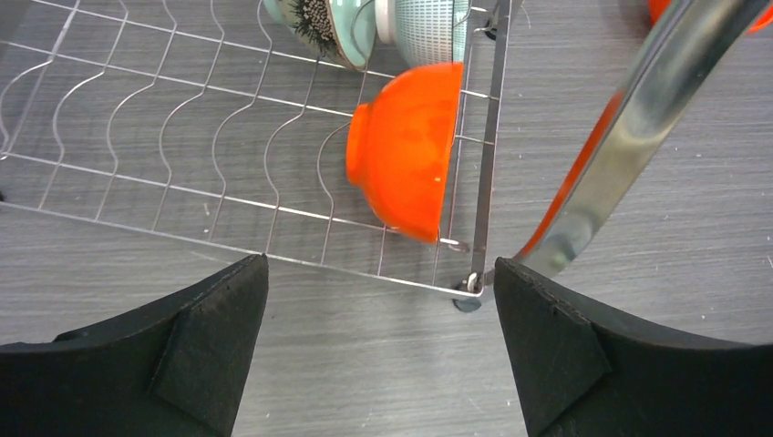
Say whether the orange bowl at (401, 129) is less than 140 mm from the pincer tips. Return a boolean.
Answer:
True
